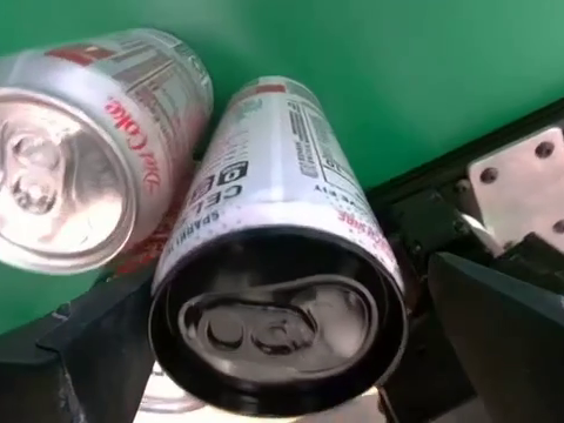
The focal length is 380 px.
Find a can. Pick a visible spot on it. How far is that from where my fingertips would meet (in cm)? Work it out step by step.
Where the fingertips would meet: pixel (313, 276), depth ≈ 10.9 cm
Can: pixel (61, 139), depth ≈ 10.5 cm
Forward = object depth - fingertip depth = 10.5 - 10.9 = -0.4 cm
Right of the fingertips ≈ -7.0 cm
Down from the fingertips ≈ -3.8 cm
Straight-line distance = sqrt(forward^2 + right^2 + down^2) = sqrt((-0.4)^2 + (-7.0)^2 + (-3.8)^2) = 8.0 cm
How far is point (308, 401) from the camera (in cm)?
9.4
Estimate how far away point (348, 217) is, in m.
0.083
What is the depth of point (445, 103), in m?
0.219
